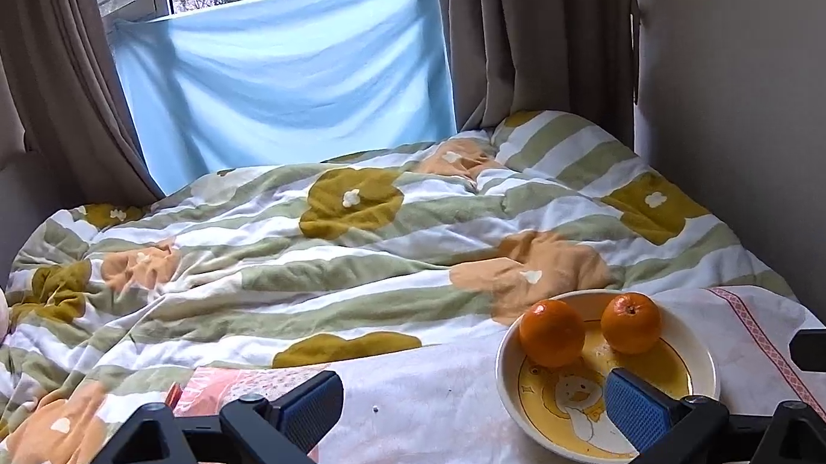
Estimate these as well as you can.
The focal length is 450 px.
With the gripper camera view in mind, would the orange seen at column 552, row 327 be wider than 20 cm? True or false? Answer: false
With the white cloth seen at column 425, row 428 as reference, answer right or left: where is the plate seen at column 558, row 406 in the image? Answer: right
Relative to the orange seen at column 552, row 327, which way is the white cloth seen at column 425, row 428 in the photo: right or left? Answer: left
